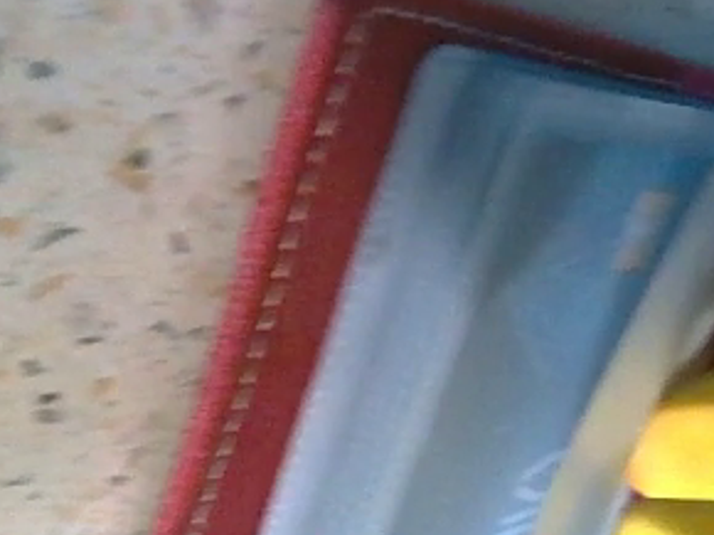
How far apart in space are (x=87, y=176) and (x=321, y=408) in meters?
0.04

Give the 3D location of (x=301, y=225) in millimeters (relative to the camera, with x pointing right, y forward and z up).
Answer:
(-5, 90, 4)

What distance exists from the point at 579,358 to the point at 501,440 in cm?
1.5

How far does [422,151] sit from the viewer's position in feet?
0.31

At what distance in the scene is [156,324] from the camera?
0.315 ft

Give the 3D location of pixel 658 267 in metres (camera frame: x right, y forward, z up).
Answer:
(0.042, 0.130, 0.000)

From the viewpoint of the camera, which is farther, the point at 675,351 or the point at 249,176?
the point at 675,351

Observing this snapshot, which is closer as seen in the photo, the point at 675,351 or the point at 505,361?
the point at 505,361

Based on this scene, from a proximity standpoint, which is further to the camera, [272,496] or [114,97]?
[272,496]

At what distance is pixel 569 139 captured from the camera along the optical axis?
0.341 feet

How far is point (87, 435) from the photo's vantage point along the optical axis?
9.8 cm

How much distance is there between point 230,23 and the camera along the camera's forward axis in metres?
0.09

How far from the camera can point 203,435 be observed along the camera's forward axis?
10.0 centimetres

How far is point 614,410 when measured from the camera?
0.14 metres

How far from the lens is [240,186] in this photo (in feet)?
0.31

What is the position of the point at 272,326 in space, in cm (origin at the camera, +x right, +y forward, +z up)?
(-0.8, 9.5, -0.6)

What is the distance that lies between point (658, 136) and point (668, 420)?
58 mm

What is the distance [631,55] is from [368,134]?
41 mm

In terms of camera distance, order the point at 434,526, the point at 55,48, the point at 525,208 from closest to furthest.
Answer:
the point at 55,48
the point at 525,208
the point at 434,526

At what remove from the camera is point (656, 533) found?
0.12m

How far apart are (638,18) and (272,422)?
6.7cm

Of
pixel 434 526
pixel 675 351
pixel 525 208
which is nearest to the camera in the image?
pixel 525 208

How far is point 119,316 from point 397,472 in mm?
40
